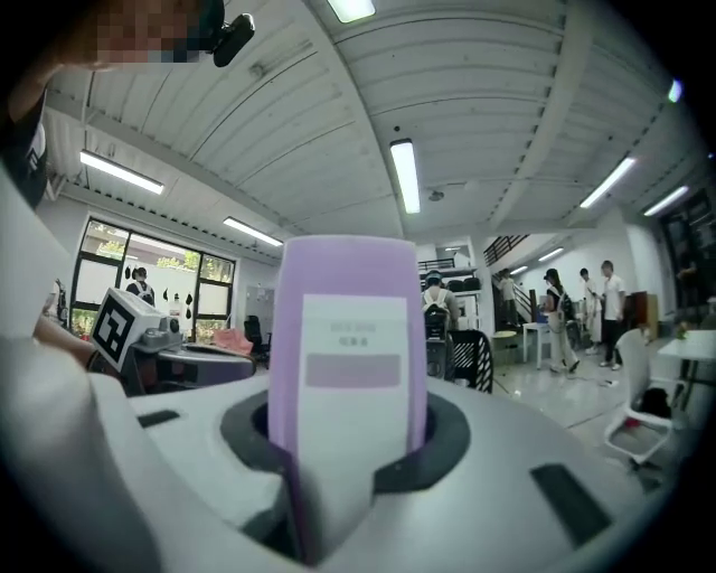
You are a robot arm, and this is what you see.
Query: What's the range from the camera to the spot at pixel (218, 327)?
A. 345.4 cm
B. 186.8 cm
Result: A.
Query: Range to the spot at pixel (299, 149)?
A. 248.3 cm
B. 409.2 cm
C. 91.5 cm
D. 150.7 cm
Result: D.
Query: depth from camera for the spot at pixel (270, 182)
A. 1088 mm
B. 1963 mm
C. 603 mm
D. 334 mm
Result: B.
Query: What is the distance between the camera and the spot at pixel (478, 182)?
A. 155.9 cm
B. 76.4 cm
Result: A.
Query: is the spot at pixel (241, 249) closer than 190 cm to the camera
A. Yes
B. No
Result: B.
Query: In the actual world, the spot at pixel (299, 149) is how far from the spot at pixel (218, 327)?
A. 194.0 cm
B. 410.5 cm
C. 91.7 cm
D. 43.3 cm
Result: B.
